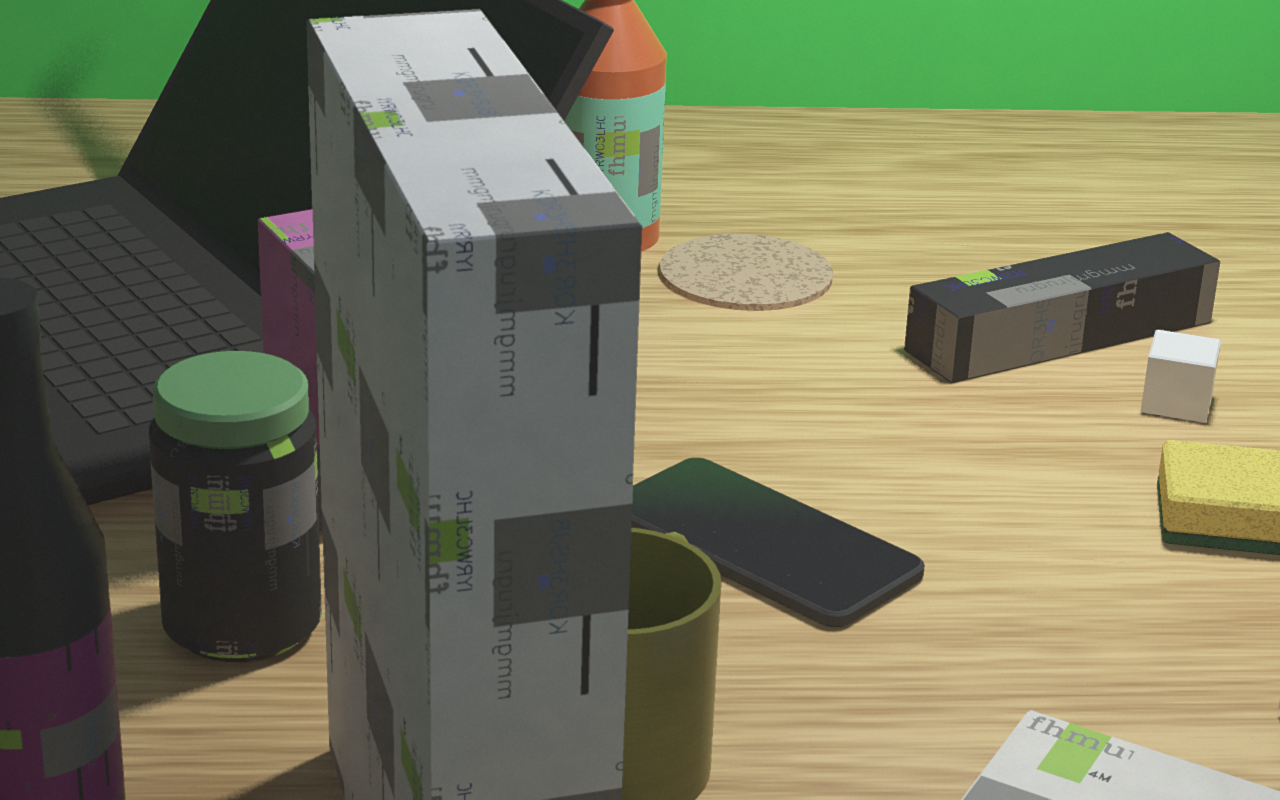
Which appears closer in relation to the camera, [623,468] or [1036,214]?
[623,468]

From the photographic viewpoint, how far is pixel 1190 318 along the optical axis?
4.296 feet

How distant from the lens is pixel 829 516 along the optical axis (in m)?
1.097

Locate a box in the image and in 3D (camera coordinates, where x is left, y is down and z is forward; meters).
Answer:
(1059, 306), at (-0.221, -0.049, 1.256)

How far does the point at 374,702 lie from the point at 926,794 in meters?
0.236

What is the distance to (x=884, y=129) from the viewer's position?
5.170 feet

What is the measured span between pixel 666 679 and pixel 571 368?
0.238 metres

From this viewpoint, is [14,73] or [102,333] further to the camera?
[14,73]

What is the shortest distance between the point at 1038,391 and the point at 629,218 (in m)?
0.621

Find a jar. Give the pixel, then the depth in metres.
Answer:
[236,505], 0.949 metres

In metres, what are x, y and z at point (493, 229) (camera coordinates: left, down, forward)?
(0.040, -0.046, 0.645)

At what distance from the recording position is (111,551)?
41.91 inches

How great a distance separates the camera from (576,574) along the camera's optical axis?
0.698 metres

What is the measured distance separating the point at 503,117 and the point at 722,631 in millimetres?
361

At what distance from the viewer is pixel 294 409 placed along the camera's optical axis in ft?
3.117

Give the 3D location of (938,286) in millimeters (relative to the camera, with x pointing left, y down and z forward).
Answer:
(-157, -60, 1258)

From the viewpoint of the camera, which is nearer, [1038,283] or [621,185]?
[1038,283]

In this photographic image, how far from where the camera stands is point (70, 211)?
1.377 metres

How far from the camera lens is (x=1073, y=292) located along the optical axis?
4.126ft
